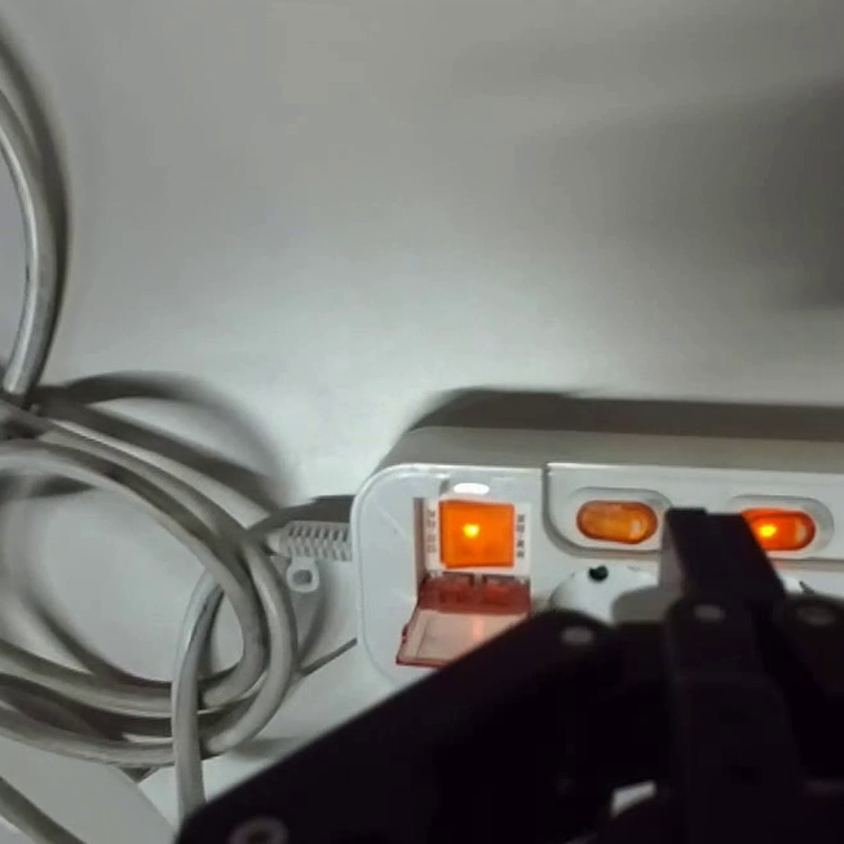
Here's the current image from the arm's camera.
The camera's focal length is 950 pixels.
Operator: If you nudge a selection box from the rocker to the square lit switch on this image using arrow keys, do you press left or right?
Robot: left
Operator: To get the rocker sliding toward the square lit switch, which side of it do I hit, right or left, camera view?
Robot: right
